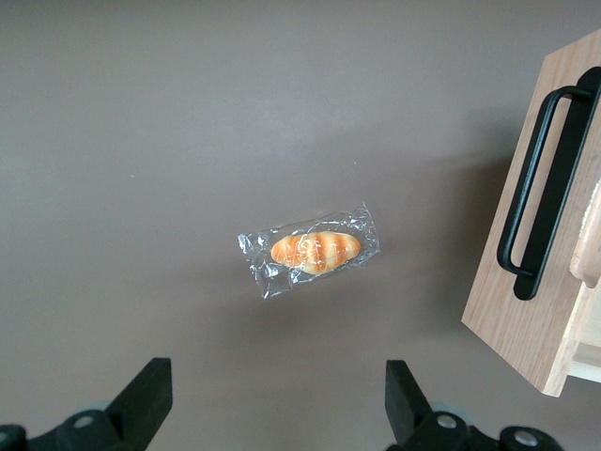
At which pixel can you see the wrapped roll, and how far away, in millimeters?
[315, 250], 523 millimeters

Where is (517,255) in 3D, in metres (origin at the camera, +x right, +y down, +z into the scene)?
(0.204, 0.023, 0.343)

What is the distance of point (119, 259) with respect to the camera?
540 millimetres

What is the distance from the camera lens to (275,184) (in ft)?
1.768

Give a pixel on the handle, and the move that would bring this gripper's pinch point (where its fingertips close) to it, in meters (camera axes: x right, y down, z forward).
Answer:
[545,188], offset (0.228, -0.090, 0.159)

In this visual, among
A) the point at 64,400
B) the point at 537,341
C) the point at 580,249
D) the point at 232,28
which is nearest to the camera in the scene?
the point at 580,249

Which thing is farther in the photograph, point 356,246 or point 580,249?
point 356,246

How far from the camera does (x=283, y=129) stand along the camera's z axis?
531 mm

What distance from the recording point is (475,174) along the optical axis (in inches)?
21.69

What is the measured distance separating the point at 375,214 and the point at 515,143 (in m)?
0.238

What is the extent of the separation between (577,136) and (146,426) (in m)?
0.363

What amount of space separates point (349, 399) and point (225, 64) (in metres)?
0.540

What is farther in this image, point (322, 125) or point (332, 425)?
point (332, 425)

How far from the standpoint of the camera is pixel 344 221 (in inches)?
21.43

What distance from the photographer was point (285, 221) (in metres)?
0.543

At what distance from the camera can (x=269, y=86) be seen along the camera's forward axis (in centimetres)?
52.2

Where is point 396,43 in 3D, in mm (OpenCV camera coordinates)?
(135, -268, 521)

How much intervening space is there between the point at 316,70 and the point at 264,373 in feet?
1.511

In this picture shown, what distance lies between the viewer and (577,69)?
12.86 inches
